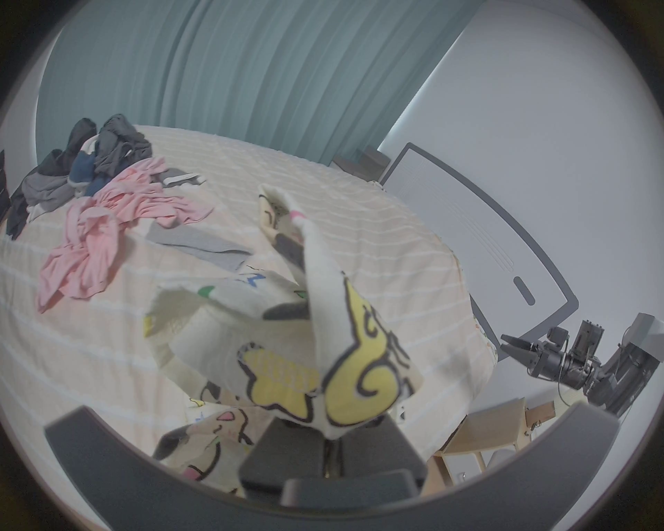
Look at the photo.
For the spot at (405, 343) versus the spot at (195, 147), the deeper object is the spot at (195, 147).
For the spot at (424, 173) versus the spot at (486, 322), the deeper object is the spot at (424, 173).
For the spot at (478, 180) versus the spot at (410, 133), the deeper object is the spot at (410, 133).
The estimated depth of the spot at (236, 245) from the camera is 360 millimeters.
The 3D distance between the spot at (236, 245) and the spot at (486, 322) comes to 1085 millimeters.
